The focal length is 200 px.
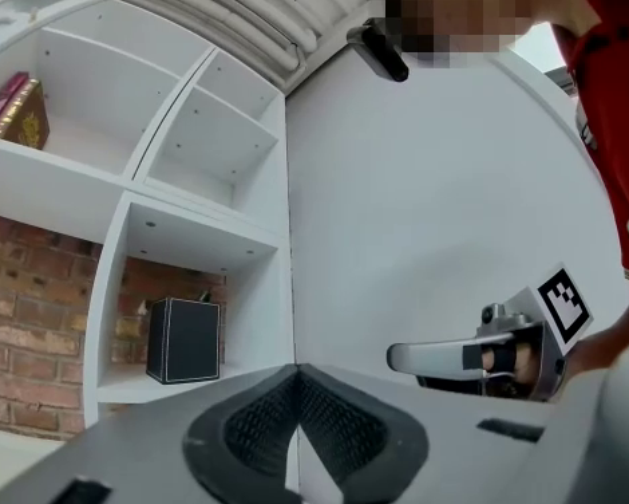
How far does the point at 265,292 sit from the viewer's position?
38.0cm

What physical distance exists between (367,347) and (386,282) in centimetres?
20.6

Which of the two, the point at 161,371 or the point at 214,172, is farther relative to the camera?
the point at 214,172

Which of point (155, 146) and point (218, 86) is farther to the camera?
point (218, 86)

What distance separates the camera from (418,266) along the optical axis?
1.809 ft

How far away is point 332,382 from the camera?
0.270 ft

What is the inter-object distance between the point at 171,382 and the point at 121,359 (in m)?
0.30

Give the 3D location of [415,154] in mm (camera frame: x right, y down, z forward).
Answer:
(354, -338, 646)

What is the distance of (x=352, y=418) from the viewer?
0.200ft

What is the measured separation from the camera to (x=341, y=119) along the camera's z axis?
37.20 inches

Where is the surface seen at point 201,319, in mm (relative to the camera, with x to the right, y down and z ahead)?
(-166, 99, 259)

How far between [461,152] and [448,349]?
671mm

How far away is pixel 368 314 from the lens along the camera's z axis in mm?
601

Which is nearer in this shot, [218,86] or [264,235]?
[264,235]

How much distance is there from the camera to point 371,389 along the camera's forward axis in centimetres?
7.1

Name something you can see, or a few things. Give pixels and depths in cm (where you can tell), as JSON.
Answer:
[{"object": "red book", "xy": [4, 94]}, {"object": "black box", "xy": [184, 341], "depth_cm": 22.7}]

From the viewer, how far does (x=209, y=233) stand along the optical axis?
12.17 inches

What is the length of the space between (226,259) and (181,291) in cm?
21.2
